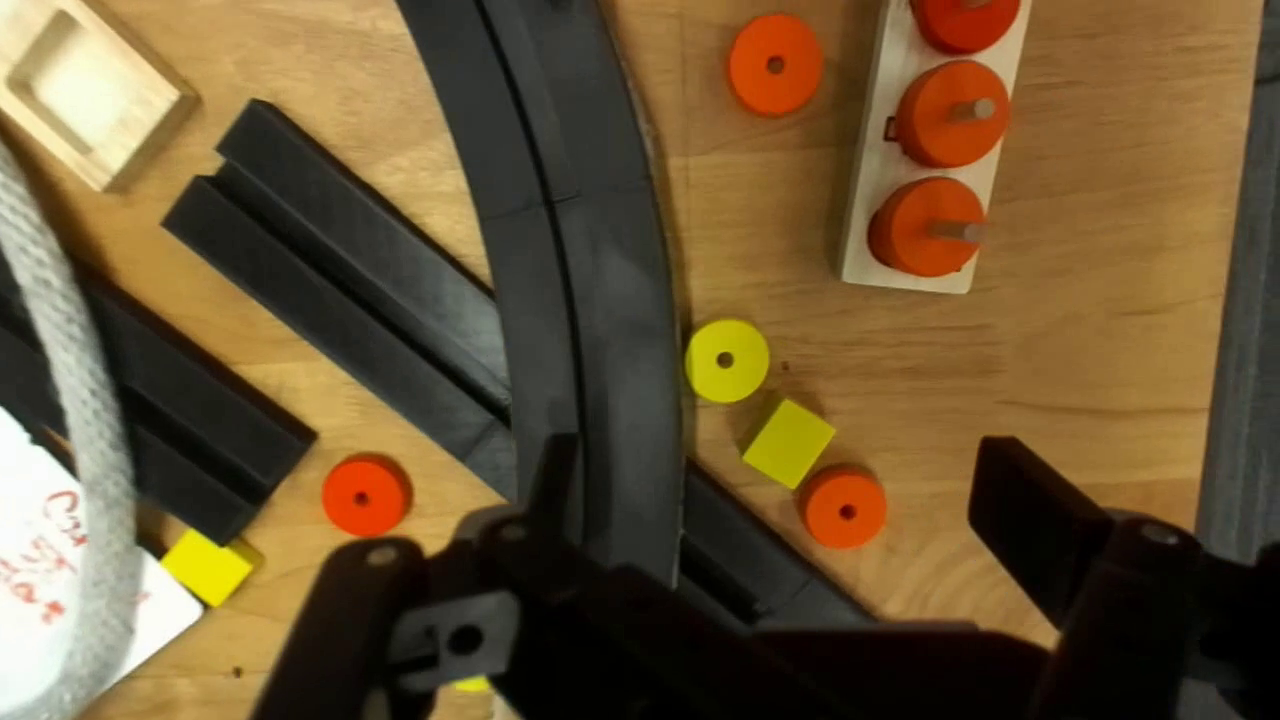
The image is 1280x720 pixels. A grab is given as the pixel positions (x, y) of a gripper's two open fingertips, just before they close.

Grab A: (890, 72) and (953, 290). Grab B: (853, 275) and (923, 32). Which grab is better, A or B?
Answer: A

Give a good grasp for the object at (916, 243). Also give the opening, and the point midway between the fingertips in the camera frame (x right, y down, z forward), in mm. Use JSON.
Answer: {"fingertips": [[913, 289], [956, 44]], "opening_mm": 90, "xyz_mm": [109, -72, 277]}

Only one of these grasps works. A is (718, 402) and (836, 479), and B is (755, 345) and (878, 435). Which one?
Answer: A

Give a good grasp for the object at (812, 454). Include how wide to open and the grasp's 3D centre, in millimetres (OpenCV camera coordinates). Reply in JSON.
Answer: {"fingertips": [[734, 405], [829, 464]], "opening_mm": 51, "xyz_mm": [62, 32, 328]}

